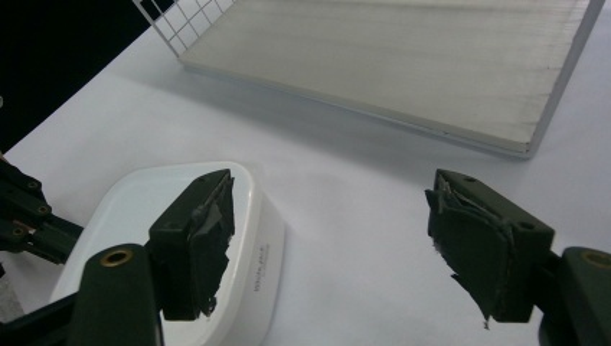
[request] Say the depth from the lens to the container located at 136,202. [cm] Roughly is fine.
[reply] It's roughly 21 cm from the lens.
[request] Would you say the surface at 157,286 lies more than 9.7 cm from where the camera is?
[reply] no
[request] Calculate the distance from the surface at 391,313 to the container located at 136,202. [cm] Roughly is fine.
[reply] It's about 17 cm.
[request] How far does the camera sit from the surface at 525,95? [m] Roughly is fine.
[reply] Roughly 0.21 m from the viewpoint.
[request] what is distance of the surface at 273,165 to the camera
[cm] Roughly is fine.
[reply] Maybe 27 cm.
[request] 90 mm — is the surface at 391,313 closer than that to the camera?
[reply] no
